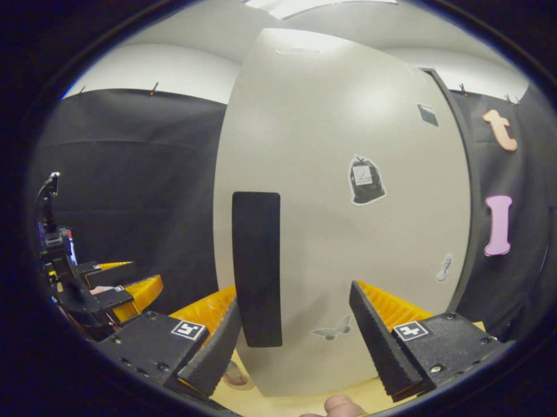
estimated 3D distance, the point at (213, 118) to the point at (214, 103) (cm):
16.9
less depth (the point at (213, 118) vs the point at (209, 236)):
point at (209, 236)
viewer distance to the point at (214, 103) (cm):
104.0
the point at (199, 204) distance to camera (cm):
89.7
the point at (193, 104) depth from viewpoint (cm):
97.7
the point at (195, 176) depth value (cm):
93.8
